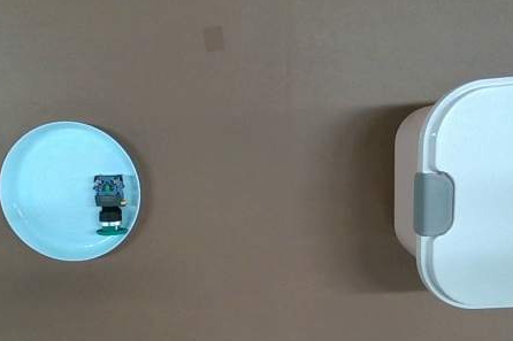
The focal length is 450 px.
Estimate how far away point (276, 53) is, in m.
0.565
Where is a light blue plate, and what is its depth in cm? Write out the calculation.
Location: (52, 164)
Edge pixels: (69, 122), (69, 260)
Apparent span = 260 − 122 = 138 px
Actual span ≈ 18.3 cm
Depth = focal length × actual span / apparent span = 450 × 18.3 / 138 = 59.7 cm
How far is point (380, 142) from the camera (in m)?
0.585
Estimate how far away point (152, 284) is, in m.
0.622
